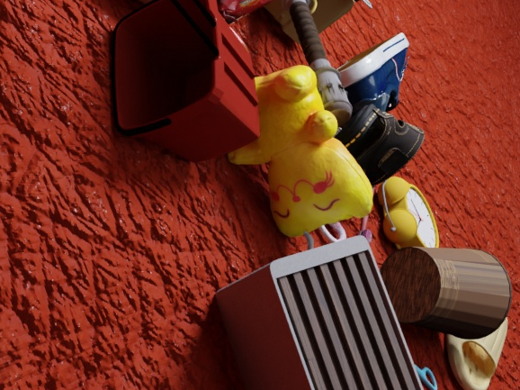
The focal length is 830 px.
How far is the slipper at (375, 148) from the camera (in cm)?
106.5
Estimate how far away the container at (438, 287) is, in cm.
114.1
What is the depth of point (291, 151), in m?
0.887
